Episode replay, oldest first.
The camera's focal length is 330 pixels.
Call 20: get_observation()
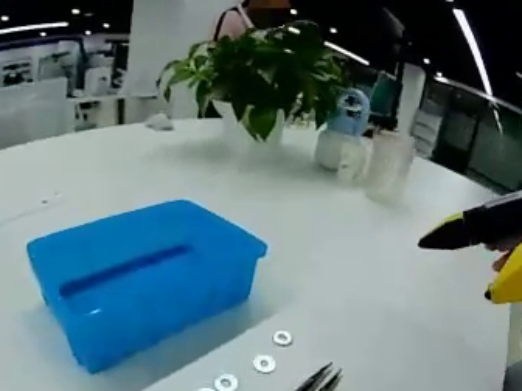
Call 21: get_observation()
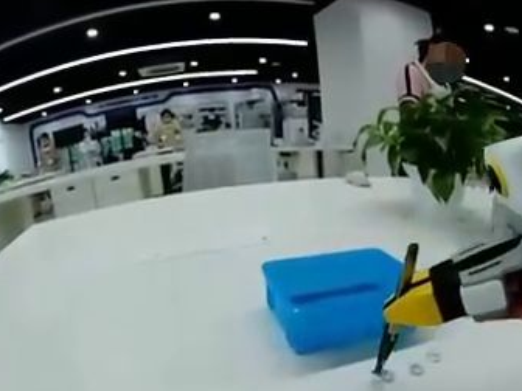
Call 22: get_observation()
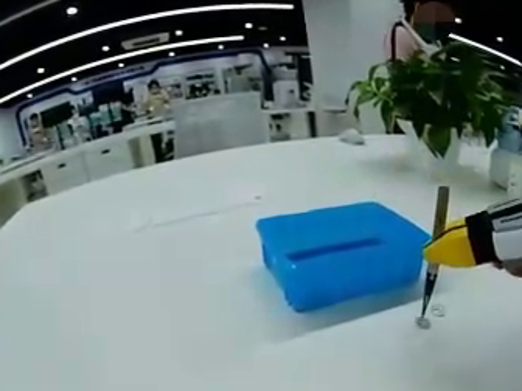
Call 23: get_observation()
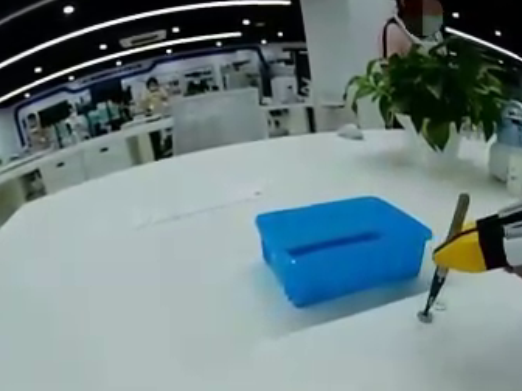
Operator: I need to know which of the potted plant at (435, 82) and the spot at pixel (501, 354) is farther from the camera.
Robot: potted plant at (435, 82)
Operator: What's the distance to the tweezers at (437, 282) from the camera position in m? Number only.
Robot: 0.254
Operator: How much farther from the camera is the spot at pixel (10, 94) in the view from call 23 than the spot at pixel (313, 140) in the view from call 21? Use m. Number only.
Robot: 0.625
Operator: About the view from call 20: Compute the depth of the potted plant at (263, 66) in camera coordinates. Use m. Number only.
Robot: 0.594
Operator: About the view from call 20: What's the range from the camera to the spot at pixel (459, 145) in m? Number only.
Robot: 5.186
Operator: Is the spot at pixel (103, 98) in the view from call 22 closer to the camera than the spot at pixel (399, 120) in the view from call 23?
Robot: nope
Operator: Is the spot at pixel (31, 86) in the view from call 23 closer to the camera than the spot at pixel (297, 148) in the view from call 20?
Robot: nope
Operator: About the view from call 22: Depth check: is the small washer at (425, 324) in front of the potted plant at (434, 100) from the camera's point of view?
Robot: yep
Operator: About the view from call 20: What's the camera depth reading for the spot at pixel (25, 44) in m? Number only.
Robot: 3.486
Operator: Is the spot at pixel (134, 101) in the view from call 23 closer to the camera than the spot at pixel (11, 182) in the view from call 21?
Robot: nope
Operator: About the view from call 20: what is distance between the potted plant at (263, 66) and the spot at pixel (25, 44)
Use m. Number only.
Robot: 4.839
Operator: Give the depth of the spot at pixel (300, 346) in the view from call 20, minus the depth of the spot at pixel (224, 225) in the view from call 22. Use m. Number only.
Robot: -0.286
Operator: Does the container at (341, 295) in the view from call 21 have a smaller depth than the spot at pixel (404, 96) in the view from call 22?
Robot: yep
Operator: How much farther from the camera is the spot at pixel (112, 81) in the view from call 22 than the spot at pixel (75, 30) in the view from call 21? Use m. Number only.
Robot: 1.428
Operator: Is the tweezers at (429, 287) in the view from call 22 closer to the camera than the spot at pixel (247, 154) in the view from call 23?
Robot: yep
